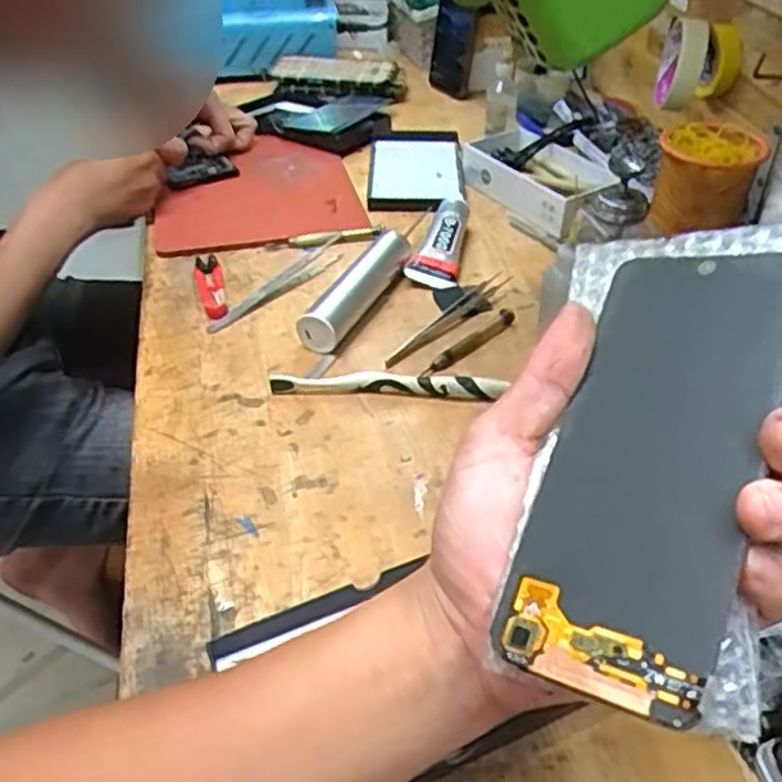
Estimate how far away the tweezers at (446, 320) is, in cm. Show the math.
Edge pixels: (393, 351), (508, 282)
True size across the line of sight: about 10.7 cm
Apparent size = sqrt((508 - 393)^2 + (351 - 282)^2) = 134 px
Focal length: about 770 px
Distance = focal length * true size / apparent size = 770 * 10.7 / 134 = 61.5 cm
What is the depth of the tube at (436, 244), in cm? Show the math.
Edge pixels: (447, 199), (432, 289)
True size across the line of sight: about 8.1 cm
Apparent size = sqrt((447 - 432)^2 + (289 - 199)^2) = 91 px
Distance = focal length * true size / apparent size = 770 * 8.1 / 91 = 68.5 cm
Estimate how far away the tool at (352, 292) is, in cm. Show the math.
Edge pixels: (403, 236), (305, 347)
True size across the line of sight: about 12.0 cm
Apparent size = sqrt((403 - 305)^2 + (347 - 236)^2) = 148 px
Distance = focal length * true size / apparent size = 770 * 12.0 / 148 = 62.4 cm
